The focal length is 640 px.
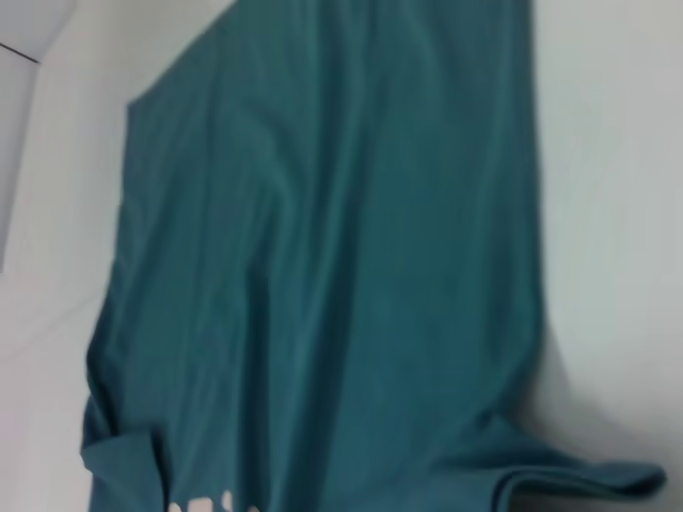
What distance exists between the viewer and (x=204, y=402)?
478 mm

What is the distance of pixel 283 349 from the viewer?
1.418ft

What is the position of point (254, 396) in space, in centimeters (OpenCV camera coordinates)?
(-6.2, 9.1, 43.0)

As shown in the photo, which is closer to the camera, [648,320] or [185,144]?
[648,320]

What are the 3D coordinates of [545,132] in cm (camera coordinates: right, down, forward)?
(9.9, -6.3, 32.6)

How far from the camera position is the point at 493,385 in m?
0.304

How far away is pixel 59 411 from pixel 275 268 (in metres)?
0.368

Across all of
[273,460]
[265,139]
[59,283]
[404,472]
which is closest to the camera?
[404,472]

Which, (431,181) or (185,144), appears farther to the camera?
(185,144)

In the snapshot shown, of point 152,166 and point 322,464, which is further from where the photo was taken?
point 152,166

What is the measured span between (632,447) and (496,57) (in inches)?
8.51

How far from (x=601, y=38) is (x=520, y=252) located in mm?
112

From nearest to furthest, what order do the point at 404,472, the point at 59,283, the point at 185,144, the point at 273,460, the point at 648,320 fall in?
the point at 648,320 → the point at 404,472 → the point at 273,460 → the point at 185,144 → the point at 59,283

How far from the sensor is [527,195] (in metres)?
0.319

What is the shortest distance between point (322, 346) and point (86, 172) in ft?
1.914

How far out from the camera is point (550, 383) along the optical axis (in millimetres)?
288

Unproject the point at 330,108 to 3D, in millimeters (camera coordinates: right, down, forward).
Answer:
(-12, -109, 468)

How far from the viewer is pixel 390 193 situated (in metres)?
0.392

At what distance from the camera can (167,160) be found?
64.7cm

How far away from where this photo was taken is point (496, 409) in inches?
11.81

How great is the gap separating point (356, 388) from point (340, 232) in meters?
0.100

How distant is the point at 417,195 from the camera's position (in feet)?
1.228
